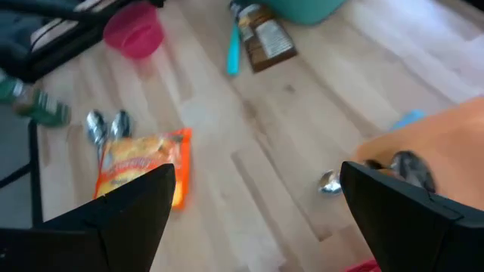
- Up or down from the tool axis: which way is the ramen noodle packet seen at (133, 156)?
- To aim directly at the ramen noodle packet seen at (133, 156), the end effector must shift, in its own frame, down.
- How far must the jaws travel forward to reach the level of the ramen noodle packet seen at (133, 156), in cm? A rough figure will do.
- 22 cm.
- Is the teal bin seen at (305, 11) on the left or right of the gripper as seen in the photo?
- Right for the teal bin seen at (305, 11).
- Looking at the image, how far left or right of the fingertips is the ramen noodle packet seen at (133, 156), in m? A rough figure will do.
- For the ramen noodle packet seen at (133, 156): 0.16 m left.
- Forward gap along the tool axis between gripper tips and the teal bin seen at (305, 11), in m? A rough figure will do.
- The teal bin seen at (305, 11) is 0.33 m ahead.
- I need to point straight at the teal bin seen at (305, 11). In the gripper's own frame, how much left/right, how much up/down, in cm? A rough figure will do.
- In the gripper's own frame, pointing the fingers straight at the teal bin seen at (305, 11) calls for a shift of 9 cm right and 10 cm up.
